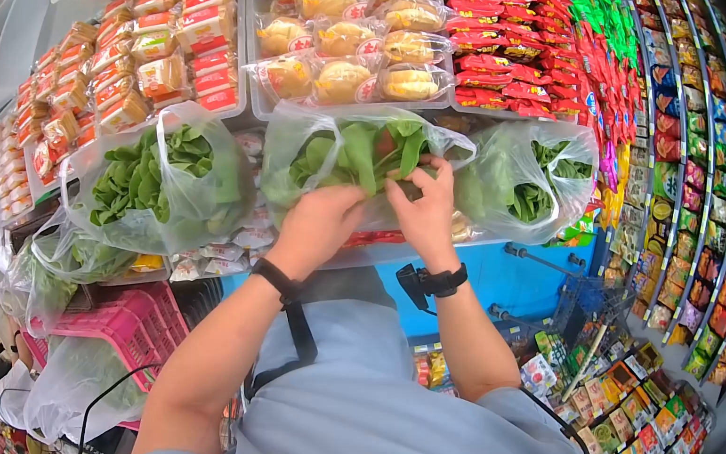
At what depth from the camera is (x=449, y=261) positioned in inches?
15.26

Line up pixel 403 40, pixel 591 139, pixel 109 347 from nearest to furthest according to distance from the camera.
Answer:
pixel 403 40 < pixel 591 139 < pixel 109 347

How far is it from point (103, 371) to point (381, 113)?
895 millimetres

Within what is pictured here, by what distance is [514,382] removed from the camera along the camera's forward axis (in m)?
0.351

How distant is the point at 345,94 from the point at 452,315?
0.349 meters

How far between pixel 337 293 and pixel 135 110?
51.8 cm

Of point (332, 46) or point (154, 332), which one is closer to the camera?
point (332, 46)

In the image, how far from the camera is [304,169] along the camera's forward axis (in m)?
0.404

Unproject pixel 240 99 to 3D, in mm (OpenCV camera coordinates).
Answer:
(-175, -190, 367)

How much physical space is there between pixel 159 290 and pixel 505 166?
897mm

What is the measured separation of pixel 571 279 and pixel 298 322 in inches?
62.53

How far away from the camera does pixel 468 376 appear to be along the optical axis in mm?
370

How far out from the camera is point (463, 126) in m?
0.515

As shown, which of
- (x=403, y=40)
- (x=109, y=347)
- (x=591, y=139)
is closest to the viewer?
(x=403, y=40)

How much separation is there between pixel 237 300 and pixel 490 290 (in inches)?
71.58

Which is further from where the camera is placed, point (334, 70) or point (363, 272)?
point (363, 272)

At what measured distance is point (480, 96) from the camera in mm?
376

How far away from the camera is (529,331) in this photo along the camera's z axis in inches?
69.26

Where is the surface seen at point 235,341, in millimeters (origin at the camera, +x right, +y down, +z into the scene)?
(-150, 134, 299)

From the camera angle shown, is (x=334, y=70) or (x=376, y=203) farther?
(x=376, y=203)

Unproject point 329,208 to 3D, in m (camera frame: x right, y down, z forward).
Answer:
(-0.042, -0.023, 0.363)

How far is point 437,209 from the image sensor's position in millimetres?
385

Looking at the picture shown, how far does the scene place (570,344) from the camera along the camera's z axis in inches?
50.66
